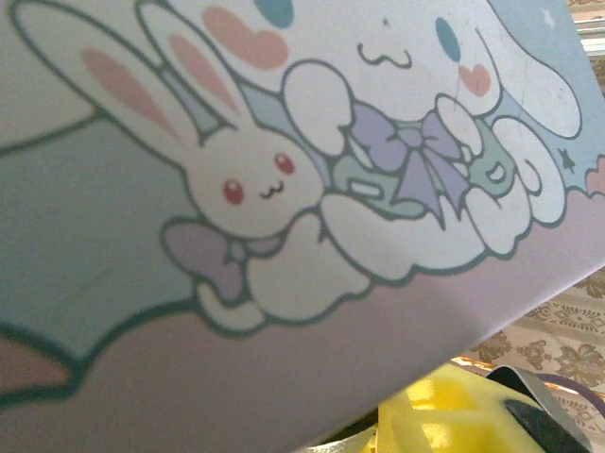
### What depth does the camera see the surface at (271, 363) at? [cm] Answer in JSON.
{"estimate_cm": 4.8}

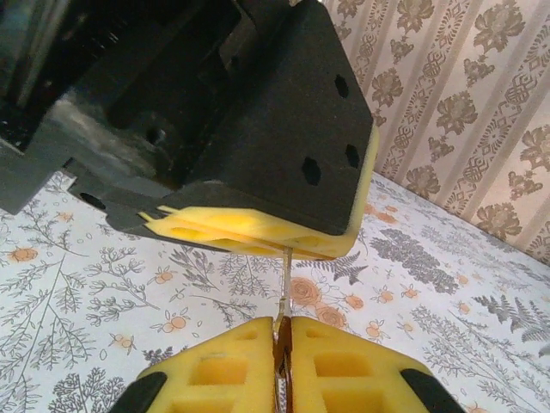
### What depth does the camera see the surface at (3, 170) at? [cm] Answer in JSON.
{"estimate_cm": 6.3}

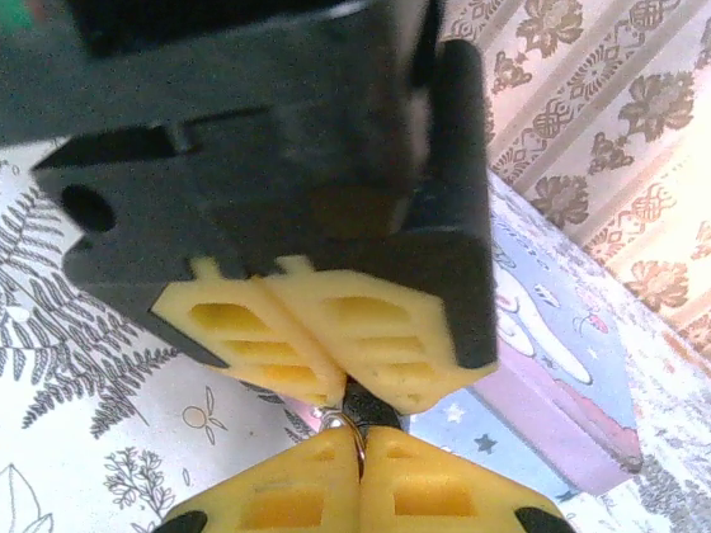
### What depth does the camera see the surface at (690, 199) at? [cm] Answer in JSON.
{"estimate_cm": 51.7}

